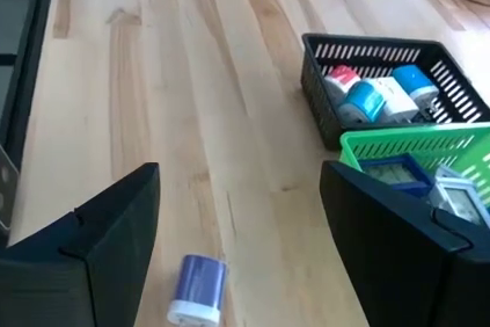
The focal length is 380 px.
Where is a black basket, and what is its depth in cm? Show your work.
Pixel: (372, 56)
Edge pixels: (305, 94), (460, 68)
Size in the image = sqrt((460 - 305)^2 + (94 - 68)^2) = 157 px
Real size ≈ 15.3 cm
Depth = focal length * real size / size in the image = 380 * 15.3 / 157 = 37.0 cm
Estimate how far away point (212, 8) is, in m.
0.45
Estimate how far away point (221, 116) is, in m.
0.34
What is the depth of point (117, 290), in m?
0.07
